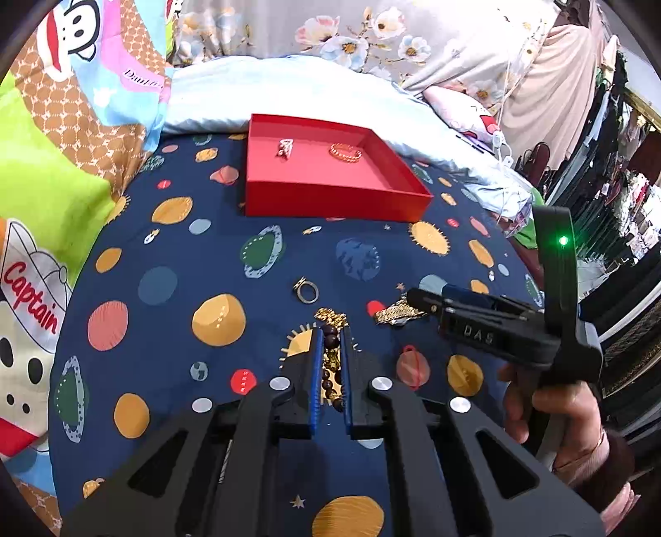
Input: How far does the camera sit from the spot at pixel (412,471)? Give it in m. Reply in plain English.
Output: The spot at pixel (412,471) sits about 0.039 m away.
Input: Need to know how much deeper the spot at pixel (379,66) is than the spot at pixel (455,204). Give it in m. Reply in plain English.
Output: Looks like 0.501 m.
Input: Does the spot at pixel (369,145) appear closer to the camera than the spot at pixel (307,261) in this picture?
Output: Nope.
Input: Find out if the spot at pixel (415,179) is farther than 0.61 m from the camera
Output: Nope.
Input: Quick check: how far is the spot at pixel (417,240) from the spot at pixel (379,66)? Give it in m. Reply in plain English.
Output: I get 1.153 m.
